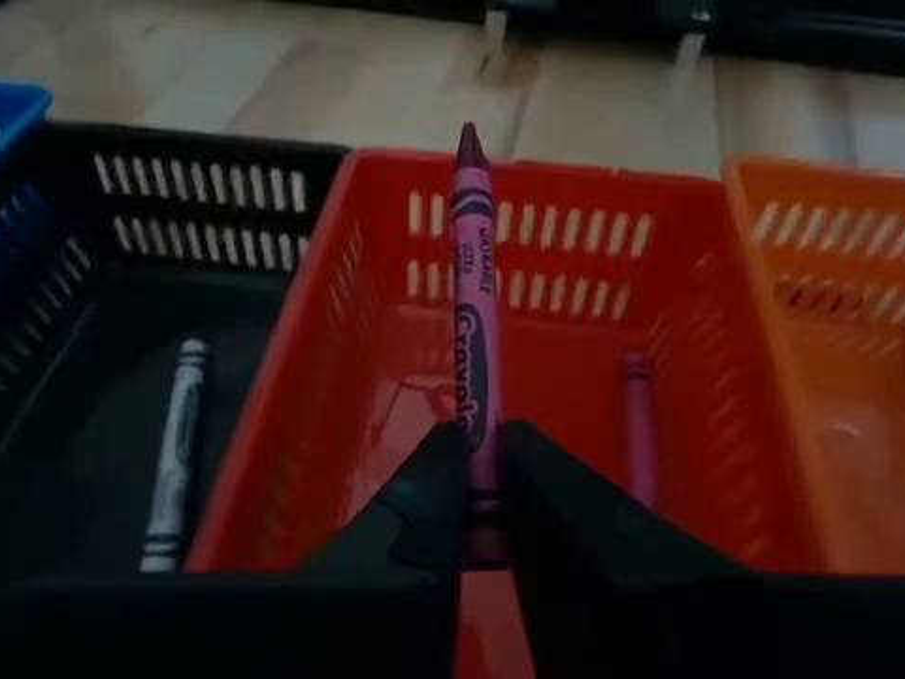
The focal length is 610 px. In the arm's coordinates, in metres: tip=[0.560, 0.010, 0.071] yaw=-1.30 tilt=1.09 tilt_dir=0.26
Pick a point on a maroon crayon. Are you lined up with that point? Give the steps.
Maroon crayon: at (472, 283)
Going straight down, the gripper lands at: (483, 446)
Gap right in the image ≈ -0.002 m
Gap up in the image ≈ 0.023 m
Image right, in the arm's axes = (cos(yaw), sin(yaw)) = (cos(-1.30), sin(-1.30)) = (0.267, -0.964)
Image up, in the arm's axes = (-sin(yaw), cos(yaw)) = (0.964, 0.267)
Move = gap right × image right + gap up × image up = -0.002 × (0.267, -0.964) + 0.023 × (0.964, 0.267) = (0.022, 0.008) m
Target = tip + move = (0.560, 0.010) + (0.022, 0.008) = (0.582, 0.018) m
Distance to move = √(0.022² + 0.008²) = 0.023 m
Lined up (within 0.02 m)? 0.023 ≥ 0.02, so no
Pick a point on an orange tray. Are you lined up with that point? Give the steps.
Orange tray: at (870, 359)
Going straight down, the gripper lands at: (483, 446)
Gap right in the image ≈ 0.141 m
Gap up in the image ≈ 0.074 m
Image right, in the arm's axes = (cos(yaw), sin(yaw)) = (cos(-1.30), sin(-1.30)) = (0.267, -0.964)
Image up, in the arm's axes = (-sin(yaw), cos(yaw)) = (0.964, 0.267)
Move = gap right × image right + gap up × image up = 0.141 × (0.267, -0.964) + 0.074 × (0.964, 0.267) = (0.109, -0.116) m
Target = tip + move = (0.560, 0.010) + (0.109, -0.116) = (0.669, -0.106) m
Distance to move = √(0.109² + (-0.116)²) = 0.159 m
Lined up (within 0.02 m)? 0.159 ≥ 0.02, so no
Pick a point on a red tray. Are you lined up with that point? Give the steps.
Red tray: at (378, 359)
Going straight down, the gripper lands at: (483, 446)
Gap right in the image ≈ -0.025 m
Gap up in the image ≈ 0.072 m
Image right, in the arm's axes = (cos(yaw), sin(yaw)) = (cos(-1.30), sin(-1.30)) = (0.267, -0.964)
Image up, in the arm's axes = (-sin(yaw), cos(yaw)) = (0.964, 0.267)
Move = gap right × image right + gap up × image up = -0.025 × (0.267, -0.964) + 0.072 × (0.964, 0.267) = (0.063, 0.043) m
Target = tip + move = (0.560, 0.010) + (0.063, 0.043) = (0.623, 0.053) m
Distance to move = √(0.063² + 0.043²) = 0.076 m
Lined up (within 0.02 m)? 0.076 ≥ 0.02, so no
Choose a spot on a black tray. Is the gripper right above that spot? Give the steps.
Black tray: at (61, 378)
Going straight down, the gripper lands at: (483, 446)
Gap right in the image ≈ -0.128 m
Gap up in the image ≈ 0.065 m
Image right, in the arm's axes = (cos(yaw), sin(yaw)) = (cos(-1.30), sin(-1.30)) = (0.267, -0.964)
Image up, in the arm's axes = (-sin(yaw), cos(yaw)) = (0.964, 0.267)
Move = gap right × image right + gap up × image up = -0.128 × (0.267, -0.964) + 0.065 × (0.964, 0.267) = (0.028, 0.141) m
Target = tip + move = (0.560, 0.010) + (0.028, 0.141) = (0.588, 0.151) m
Distance to move = √(0.028² + 0.141²) = 0.144 m
Lined up (within 0.02 m)? 0.144 ≥ 0.02, so no
